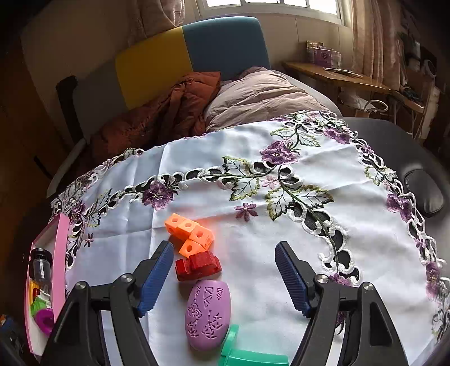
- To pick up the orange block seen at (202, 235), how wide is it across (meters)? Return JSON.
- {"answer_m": 0.026}
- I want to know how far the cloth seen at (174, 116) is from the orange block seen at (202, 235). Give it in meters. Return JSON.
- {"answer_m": 0.471}
